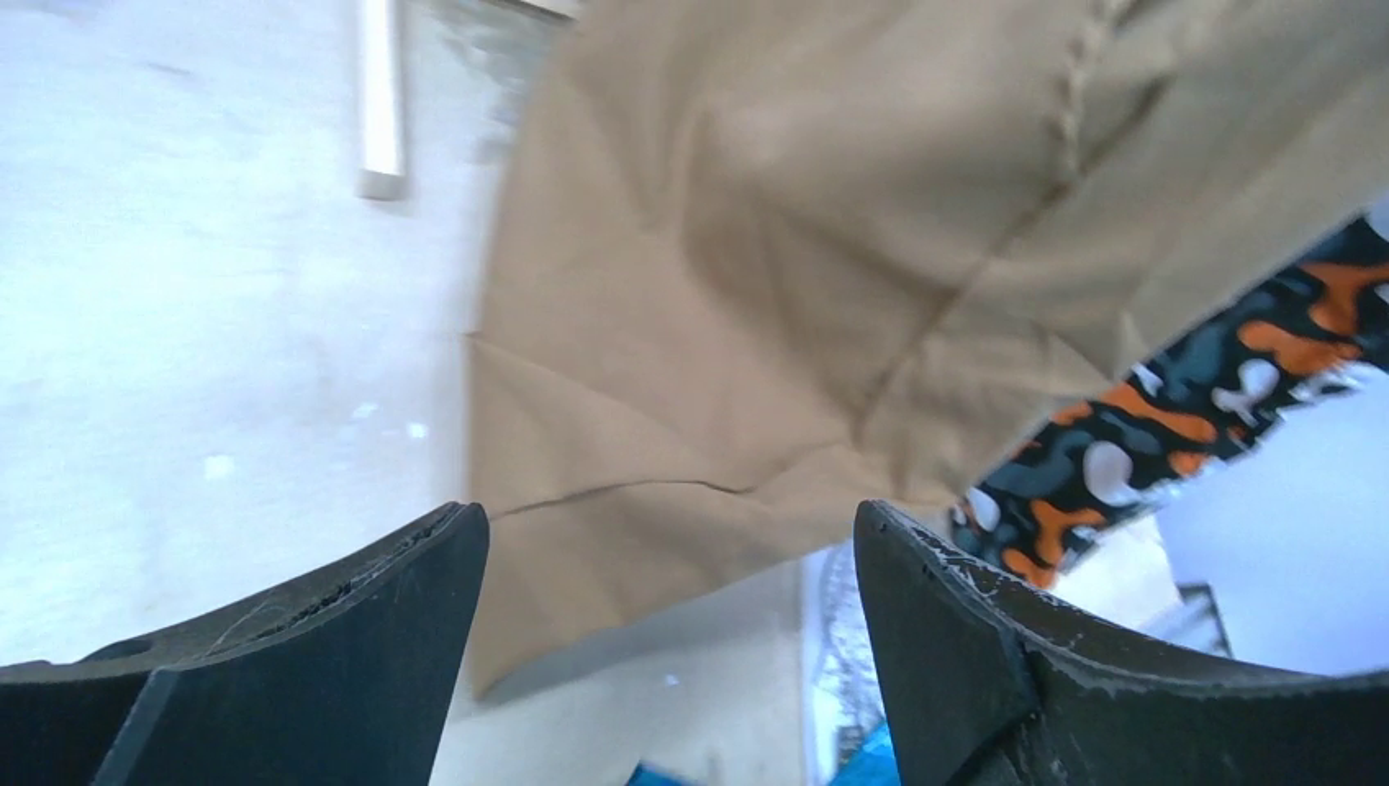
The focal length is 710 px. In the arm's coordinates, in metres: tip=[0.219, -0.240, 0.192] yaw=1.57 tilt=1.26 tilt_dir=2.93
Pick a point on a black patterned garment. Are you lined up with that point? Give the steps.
Black patterned garment: at (1289, 347)
Where the gripper would land, going straight down: (445, 592)
Error right in the image ~ 0.337 m
Error up in the image ~ 0.117 m
Image right, in the arm's axes = (cos(yaw), sin(yaw)) = (cos(1.57), sin(1.57)) = (0.001, 1.000)
Image up, in the arm's axes = (-sin(yaw), cos(yaw)) = (-1.000, 0.001)
Move = error right * image right + error up * image up = 0.337 * (0.001, 1.000) + 0.117 * (-1.000, 0.001) = (-0.117, 0.337) m
Target = tip + move = (0.219, -0.240) + (-0.117, 0.337) = (0.102, 0.097) m
Distance to move = sqrt((-0.117)**2 + 0.337**2) = 0.357 m
Lined up (within 0.02 m)? 0.357 >= 0.02, so no
